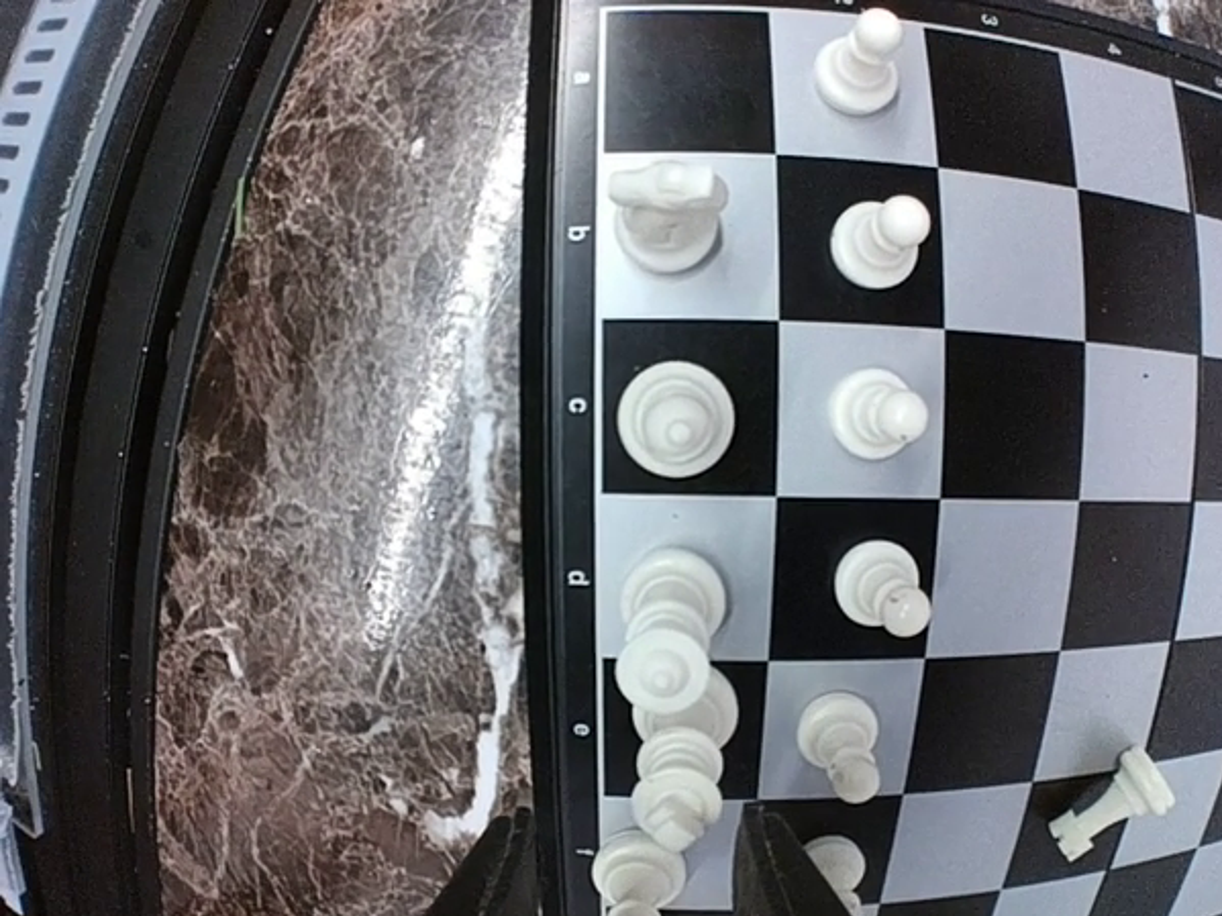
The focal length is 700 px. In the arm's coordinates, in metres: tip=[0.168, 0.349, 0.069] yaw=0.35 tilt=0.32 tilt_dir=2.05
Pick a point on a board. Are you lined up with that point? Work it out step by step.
Board: pixel (1094, 327)
Going straight down, the gripper lands at: (644, 740)
Error right in the image ≈ 0.090 m
Error up in the image ≈ 0.080 m
Image right, in the arm's axes = (cos(yaw), sin(yaw)) = (cos(0.35), sin(0.35)) = (0.939, 0.343)
Image up, in the arm's axes = (-sin(yaw), cos(yaw)) = (-0.343, 0.939)
Move = error right · image right + error up · image up = 0.090 · (0.939, 0.343) + 0.080 · (-0.343, 0.939) = (0.057, 0.106) m
New position = tip + move = (0.168, 0.349) + (0.057, 0.106) = (0.225, 0.455) m
Length of the move = √(0.057² + 0.106²) = 0.120 m
Lined up (within 0.02 m)? 0.120 ≥ 0.02, so no
